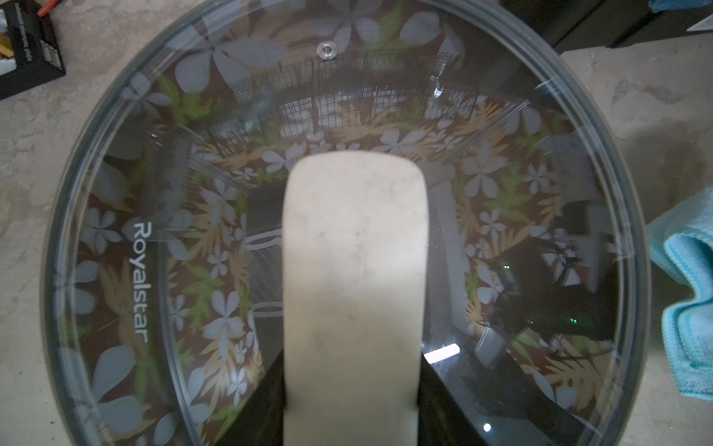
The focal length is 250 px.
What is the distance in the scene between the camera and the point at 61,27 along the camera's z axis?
239 mm

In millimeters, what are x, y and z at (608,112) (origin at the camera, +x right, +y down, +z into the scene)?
(242, -95, 236)

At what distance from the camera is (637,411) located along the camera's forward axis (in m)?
0.214

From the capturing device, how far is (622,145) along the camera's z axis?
23.4 cm

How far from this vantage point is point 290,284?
7.0 centimetres

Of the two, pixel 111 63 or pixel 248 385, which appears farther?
pixel 111 63

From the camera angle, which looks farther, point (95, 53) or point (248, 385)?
point (95, 53)

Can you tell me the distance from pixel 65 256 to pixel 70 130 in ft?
0.640

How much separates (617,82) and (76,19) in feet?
1.718

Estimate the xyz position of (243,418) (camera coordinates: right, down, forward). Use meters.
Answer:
(-0.027, 0.046, 0.062)

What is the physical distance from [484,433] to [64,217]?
9.89 inches

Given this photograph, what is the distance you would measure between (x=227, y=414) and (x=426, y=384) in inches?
6.18

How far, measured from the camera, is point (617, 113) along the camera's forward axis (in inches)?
9.31

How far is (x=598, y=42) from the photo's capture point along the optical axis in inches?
9.04

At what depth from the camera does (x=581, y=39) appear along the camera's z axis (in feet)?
0.721

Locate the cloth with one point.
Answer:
(686, 309)

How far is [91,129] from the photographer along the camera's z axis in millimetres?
116
